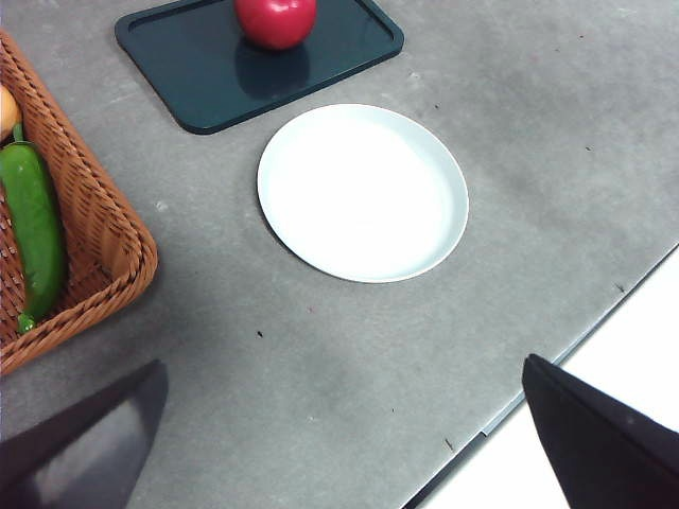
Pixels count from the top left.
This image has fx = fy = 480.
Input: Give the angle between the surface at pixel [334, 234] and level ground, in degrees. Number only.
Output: 1
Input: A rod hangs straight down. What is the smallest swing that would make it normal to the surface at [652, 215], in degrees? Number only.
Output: 0
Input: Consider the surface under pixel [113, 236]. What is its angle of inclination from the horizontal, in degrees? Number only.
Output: 66
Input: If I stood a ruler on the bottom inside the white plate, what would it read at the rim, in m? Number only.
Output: 0.014
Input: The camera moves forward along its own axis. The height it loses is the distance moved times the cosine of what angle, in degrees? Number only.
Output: 29
